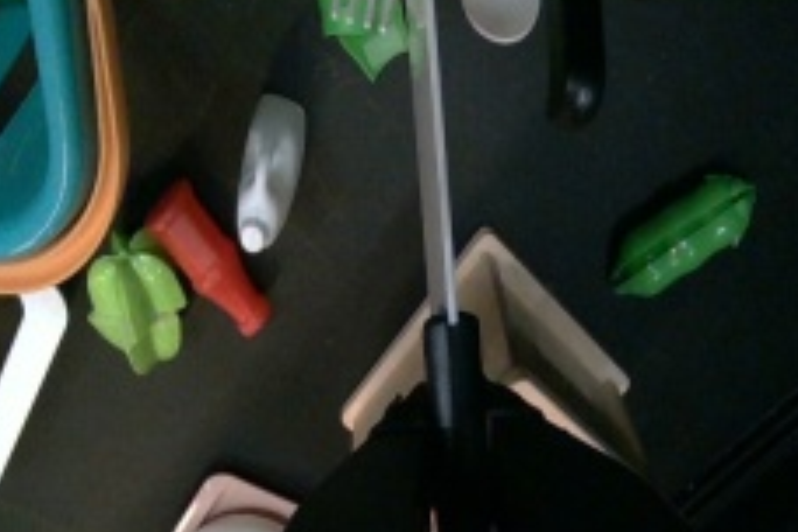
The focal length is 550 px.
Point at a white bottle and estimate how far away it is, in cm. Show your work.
Location: (274, 141)
Endpoints: (244, 169), (296, 179)
Span in the image = √((296 - 244)² + (179 - 169)²) = 53 px
True span ≈ 2.5 cm
Depth = focal length × true span / span in the image = 550 × 2.5 / 53 = 25.9 cm
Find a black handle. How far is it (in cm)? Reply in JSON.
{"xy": [453, 351], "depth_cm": 11.3}
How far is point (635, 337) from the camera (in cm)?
38.7
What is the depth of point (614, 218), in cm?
34.2
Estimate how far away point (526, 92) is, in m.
0.302
